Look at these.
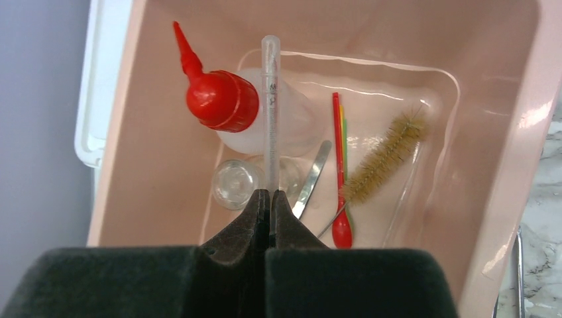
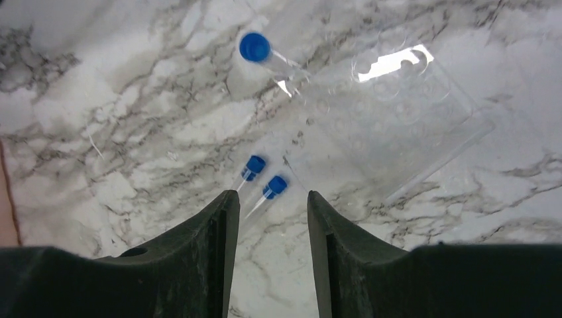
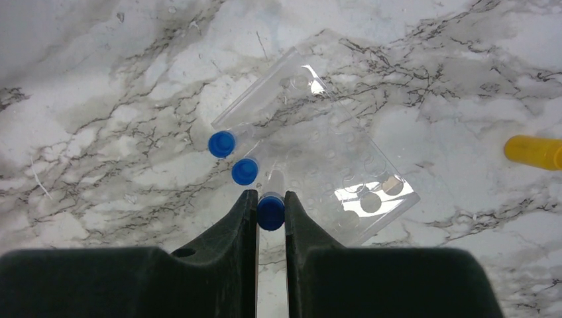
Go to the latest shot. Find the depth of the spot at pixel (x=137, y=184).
roughly 24.1 cm

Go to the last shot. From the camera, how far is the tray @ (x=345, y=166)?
roughly 22.8 cm

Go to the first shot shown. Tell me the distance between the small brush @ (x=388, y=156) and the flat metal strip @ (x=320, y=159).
roughly 6.2 cm

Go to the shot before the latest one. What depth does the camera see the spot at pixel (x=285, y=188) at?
roughly 22.7 cm

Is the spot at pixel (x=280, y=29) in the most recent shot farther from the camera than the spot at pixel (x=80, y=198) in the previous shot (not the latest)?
no

